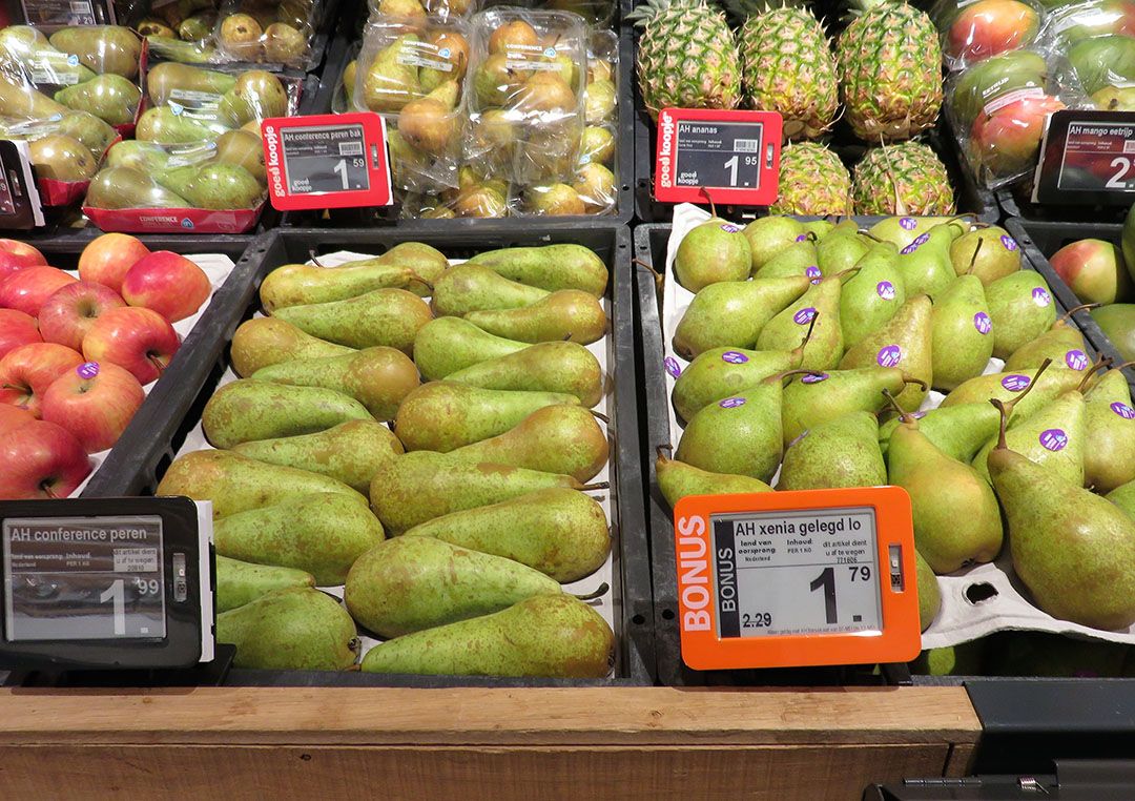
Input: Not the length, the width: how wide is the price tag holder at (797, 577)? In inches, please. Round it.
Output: 4
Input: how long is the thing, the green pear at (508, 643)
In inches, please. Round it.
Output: 5
